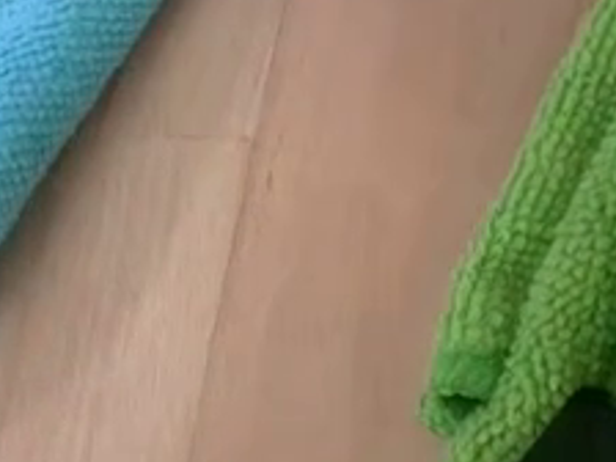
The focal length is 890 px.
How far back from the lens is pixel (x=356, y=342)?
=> 4.7 in
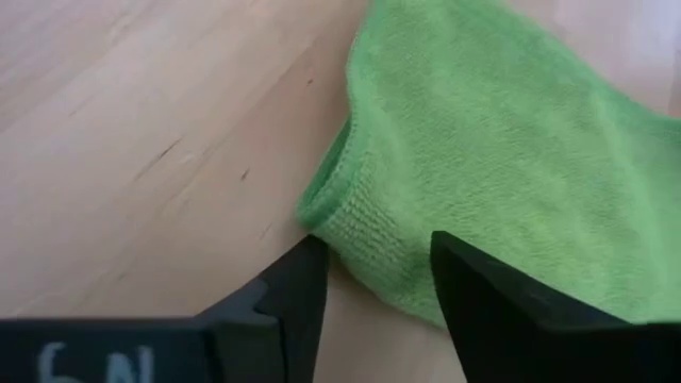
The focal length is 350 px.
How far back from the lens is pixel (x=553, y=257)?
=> 5.5 in
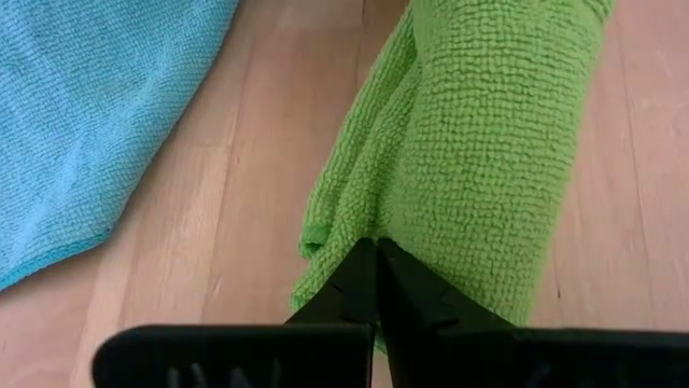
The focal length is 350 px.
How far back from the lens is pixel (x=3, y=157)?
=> 5.0 in
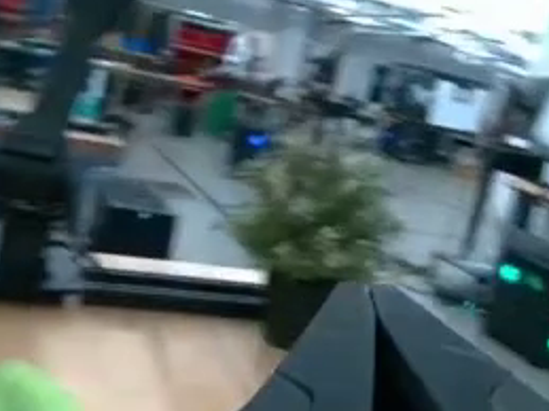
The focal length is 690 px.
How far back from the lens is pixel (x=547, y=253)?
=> 141.3 in
